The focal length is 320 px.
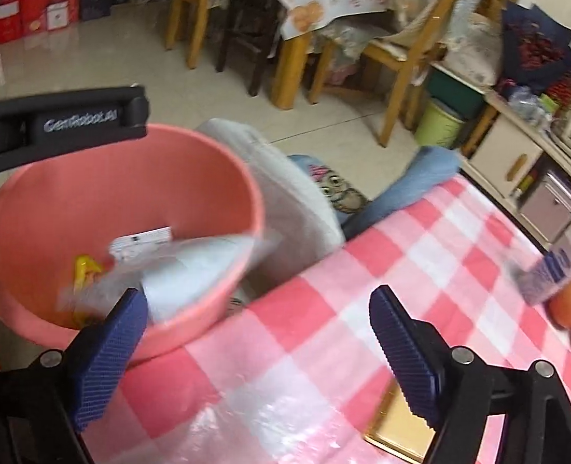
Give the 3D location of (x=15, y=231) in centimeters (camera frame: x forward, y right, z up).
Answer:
(19.4, -22.0, -0.5)

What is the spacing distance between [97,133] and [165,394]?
0.545 ft

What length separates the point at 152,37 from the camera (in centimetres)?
174.4

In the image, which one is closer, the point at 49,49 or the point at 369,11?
the point at 369,11

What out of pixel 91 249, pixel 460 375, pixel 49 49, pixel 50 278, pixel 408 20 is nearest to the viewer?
pixel 460 375

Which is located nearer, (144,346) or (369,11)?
(144,346)

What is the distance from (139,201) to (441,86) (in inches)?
58.09

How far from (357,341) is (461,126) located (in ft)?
4.697

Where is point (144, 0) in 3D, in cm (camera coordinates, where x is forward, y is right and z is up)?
(240.5, -141.2, 236.2)

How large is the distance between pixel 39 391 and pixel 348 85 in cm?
190.9

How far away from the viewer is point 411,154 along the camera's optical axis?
141.8cm

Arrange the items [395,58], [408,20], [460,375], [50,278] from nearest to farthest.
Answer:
[460,375] < [50,278] < [408,20] < [395,58]

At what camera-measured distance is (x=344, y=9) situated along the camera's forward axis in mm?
1031

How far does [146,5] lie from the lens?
236.0 centimetres

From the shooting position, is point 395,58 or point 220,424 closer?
point 220,424

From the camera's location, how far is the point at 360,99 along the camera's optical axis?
1652mm

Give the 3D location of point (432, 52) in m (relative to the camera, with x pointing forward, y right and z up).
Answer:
(1.236, 0.724, 0.837)

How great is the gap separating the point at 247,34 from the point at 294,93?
1.461 ft

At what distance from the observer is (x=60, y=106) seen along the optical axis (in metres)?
0.075

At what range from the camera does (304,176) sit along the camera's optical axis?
1.086 feet

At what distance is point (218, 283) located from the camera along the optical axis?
0.181 m

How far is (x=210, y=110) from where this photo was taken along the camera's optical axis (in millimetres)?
1258

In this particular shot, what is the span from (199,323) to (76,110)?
147 millimetres
